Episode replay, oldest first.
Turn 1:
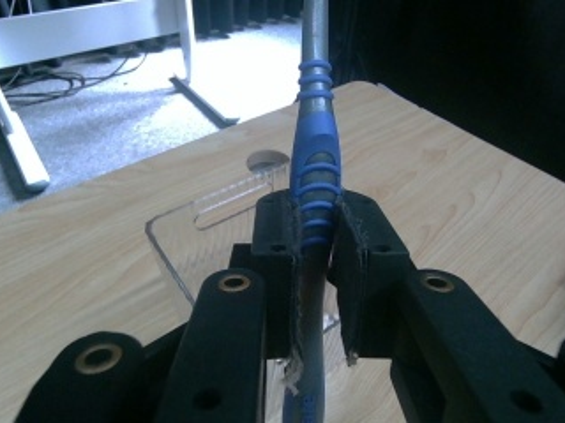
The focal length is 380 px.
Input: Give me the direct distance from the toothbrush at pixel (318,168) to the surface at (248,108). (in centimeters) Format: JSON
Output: {"value_cm": 160.4}
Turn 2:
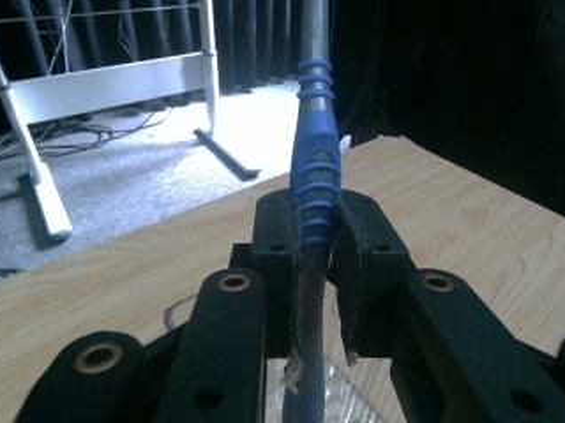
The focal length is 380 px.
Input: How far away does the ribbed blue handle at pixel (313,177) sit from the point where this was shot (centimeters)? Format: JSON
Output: {"value_cm": 9.9}
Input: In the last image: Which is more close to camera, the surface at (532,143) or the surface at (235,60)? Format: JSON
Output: {"value": "surface at (532,143)"}
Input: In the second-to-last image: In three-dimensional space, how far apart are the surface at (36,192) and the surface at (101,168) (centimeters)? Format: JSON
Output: {"value_cm": 21.1}
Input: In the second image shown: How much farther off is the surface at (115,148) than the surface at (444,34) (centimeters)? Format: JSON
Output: {"value_cm": 41.7}
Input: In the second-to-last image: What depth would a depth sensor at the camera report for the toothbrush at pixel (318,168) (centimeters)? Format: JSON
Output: {"value_cm": 10.0}
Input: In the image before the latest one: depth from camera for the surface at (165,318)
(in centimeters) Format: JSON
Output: {"value_cm": 28.0}
